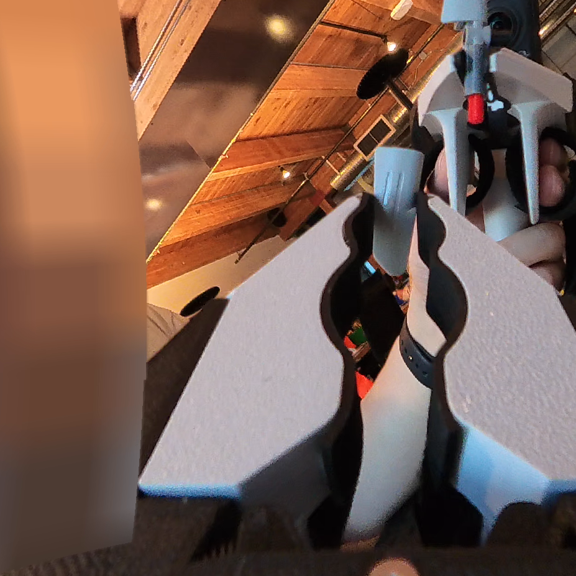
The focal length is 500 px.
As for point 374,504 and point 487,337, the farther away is point 374,504.
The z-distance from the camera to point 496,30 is 10 inches.
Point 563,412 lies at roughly 3 inches from the camera.
